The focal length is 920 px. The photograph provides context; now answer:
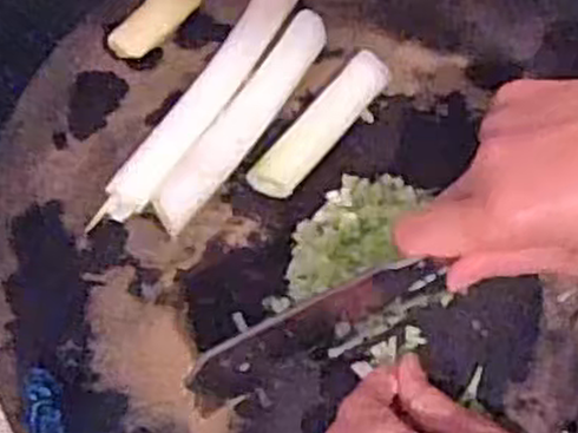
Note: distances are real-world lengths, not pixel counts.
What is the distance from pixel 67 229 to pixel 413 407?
0.201 metres

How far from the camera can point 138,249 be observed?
0.484 m

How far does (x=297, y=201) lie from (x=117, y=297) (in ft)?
0.351

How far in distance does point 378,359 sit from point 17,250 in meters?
0.196

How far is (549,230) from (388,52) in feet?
0.601

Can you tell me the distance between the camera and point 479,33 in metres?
0.510

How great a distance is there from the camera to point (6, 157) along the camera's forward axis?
1.621ft

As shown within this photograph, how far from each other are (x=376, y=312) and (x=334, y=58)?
5.73 inches

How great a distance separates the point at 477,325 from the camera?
0.472 m

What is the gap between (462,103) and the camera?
49.8 centimetres

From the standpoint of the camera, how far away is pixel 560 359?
46.6 centimetres

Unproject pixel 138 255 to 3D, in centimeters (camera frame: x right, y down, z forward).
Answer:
(-7.9, 2.0, 48.3)

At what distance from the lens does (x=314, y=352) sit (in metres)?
0.460

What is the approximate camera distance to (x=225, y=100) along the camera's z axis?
492mm

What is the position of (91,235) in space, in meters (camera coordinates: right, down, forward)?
(-0.104, 0.010, 0.484)

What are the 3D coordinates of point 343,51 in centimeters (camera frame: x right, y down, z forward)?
(3.1, -9.2, 50.8)

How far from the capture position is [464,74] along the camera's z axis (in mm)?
504

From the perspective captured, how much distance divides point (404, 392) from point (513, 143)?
14.2cm
